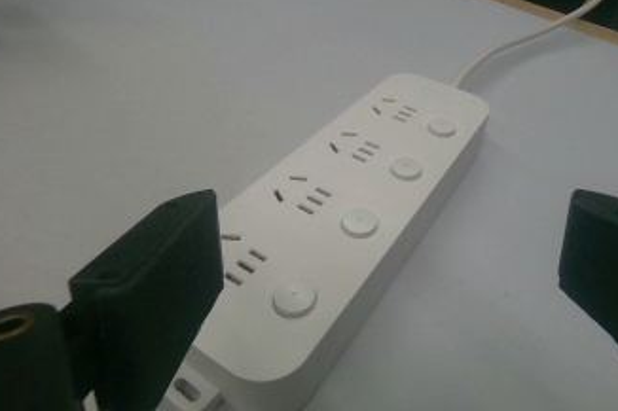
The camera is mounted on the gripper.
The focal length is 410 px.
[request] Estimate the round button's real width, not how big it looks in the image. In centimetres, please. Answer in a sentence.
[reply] A gripper closing on the round button needs an opening of about 1.4 cm.
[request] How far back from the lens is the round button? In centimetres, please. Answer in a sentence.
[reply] From where the picture was taken, the round button is about 13.9 cm away.
